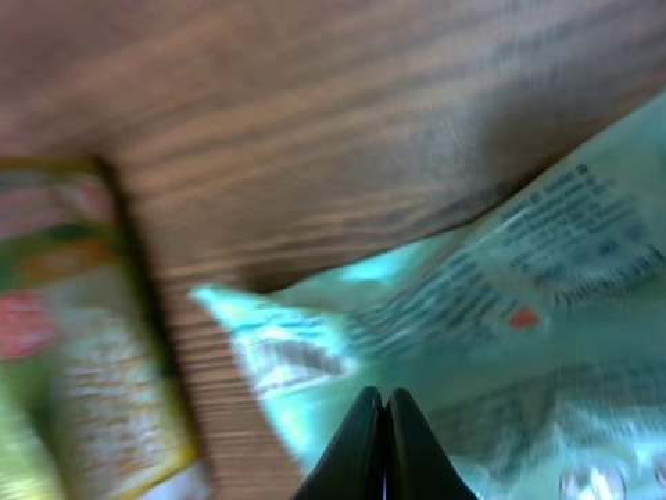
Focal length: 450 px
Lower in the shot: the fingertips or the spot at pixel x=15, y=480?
In the shot, the spot at pixel x=15, y=480 appears lower than the fingertips.

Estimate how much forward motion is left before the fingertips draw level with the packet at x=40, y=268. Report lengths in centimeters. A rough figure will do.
The forward offset of the packet at x=40, y=268 from the gripper's fingertips along the gripper's pointing direction is 3 centimeters.

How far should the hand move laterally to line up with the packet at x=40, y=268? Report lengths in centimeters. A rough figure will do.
I need to move sideways to line up with the packet at x=40, y=268, and the move is 9 centimeters left.

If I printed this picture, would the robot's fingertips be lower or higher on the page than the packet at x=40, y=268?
In the picture, the robot's fingertips appear lower than the packet at x=40, y=268.

